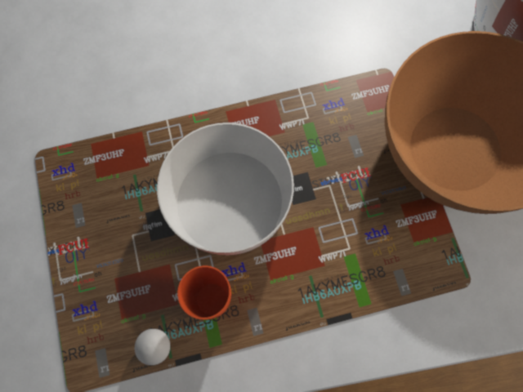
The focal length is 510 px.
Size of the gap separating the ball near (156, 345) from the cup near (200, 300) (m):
0.042 meters
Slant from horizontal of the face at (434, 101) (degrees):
45°
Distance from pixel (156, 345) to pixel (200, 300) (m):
0.077 meters
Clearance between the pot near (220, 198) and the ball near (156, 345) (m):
0.103 meters
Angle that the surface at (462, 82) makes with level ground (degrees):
51°
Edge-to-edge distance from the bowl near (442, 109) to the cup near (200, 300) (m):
0.231 meters
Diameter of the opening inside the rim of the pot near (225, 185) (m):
0.153 meters
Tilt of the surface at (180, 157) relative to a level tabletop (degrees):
82°
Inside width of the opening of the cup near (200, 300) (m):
0.053 meters
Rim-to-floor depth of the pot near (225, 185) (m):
0.066 meters
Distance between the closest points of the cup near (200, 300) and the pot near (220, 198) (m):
0.018 meters
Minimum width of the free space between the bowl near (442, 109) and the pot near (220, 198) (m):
0.116 meters
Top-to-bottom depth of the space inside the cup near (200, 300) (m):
0.080 meters
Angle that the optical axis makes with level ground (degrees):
73°
